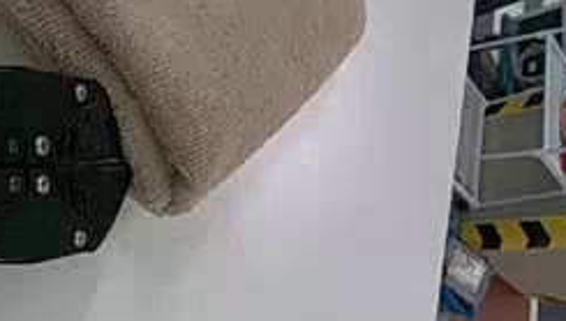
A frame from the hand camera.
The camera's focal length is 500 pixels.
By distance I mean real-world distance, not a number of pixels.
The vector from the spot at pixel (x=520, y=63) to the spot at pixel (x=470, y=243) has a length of 907 millimetres.
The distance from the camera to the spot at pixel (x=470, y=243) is 2113 millimetres.
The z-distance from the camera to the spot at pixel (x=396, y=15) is 392 millimetres.
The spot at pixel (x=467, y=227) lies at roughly 2106 millimetres from the camera.
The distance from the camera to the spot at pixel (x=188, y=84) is 198 millimetres.
